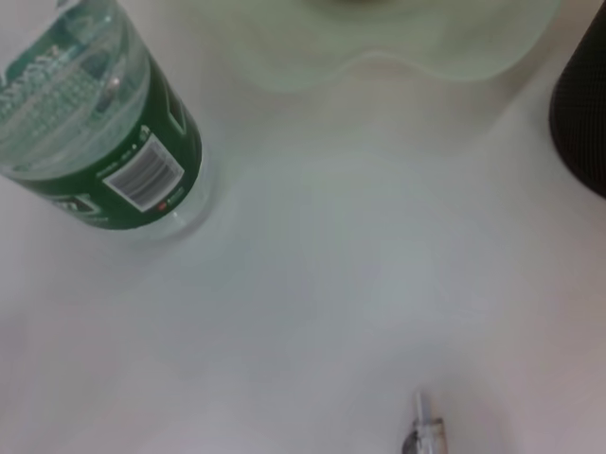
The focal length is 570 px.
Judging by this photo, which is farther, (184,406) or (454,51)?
(454,51)

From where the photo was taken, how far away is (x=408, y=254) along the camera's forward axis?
0.742ft

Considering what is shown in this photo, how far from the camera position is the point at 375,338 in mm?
218

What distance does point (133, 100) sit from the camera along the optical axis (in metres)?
0.161

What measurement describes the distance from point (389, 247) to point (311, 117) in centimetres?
6.7

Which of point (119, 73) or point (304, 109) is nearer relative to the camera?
point (119, 73)

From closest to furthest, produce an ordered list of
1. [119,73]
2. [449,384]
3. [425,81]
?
[119,73], [449,384], [425,81]

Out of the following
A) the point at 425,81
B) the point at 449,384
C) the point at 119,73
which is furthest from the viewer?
the point at 425,81

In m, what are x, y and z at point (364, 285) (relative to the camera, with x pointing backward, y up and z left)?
(-0.224, -0.022, -0.021)

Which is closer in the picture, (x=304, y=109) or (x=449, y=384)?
(x=449, y=384)

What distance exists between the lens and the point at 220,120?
0.829 ft

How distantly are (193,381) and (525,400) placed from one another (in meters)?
0.122

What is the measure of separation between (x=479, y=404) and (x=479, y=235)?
0.063m

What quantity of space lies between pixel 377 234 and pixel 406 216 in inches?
0.55

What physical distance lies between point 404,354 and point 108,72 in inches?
5.51

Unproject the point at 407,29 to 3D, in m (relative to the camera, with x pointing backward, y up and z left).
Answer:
(-0.255, 0.088, -0.044)

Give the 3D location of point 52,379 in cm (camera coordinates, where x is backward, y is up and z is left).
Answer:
(-22.5, -5.9, 10.0)

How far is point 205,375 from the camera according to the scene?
0.220 m

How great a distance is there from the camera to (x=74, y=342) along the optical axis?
0.228 meters

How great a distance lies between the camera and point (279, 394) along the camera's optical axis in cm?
21.5

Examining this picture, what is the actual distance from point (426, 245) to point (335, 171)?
0.159 ft

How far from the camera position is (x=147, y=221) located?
0.206 metres

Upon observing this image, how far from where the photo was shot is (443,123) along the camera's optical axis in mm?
242
